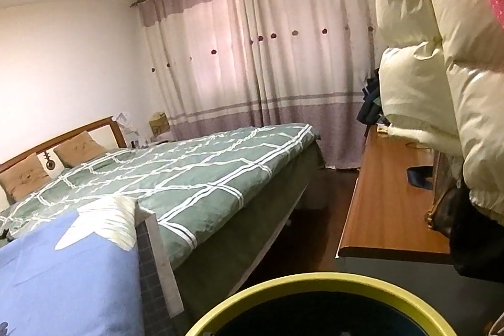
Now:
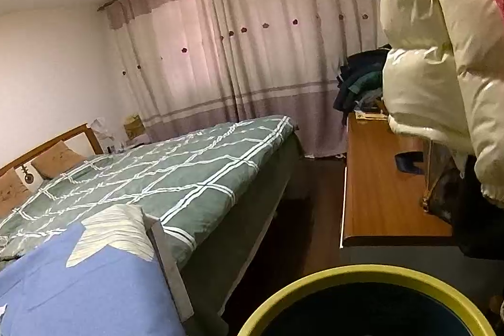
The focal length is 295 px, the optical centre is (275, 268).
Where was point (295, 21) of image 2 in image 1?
[324, 30]
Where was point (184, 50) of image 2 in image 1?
[213, 52]
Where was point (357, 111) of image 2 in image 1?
[380, 124]
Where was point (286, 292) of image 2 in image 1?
[247, 293]
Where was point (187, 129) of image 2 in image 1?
[211, 131]
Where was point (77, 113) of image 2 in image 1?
[104, 106]
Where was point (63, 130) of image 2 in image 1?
[88, 121]
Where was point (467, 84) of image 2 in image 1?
[454, 78]
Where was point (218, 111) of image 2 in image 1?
[243, 115]
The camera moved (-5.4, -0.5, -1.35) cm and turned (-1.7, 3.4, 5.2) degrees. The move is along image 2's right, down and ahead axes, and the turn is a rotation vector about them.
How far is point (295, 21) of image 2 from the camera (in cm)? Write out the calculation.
Same point in image 1: (324, 30)
Lens distortion: too large to triangulate
Depth ≈ 206.4 cm
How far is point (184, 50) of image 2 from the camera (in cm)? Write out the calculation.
Same point in image 1: (213, 52)
Lens distortion: too large to triangulate
Depth ≈ 240.8 cm
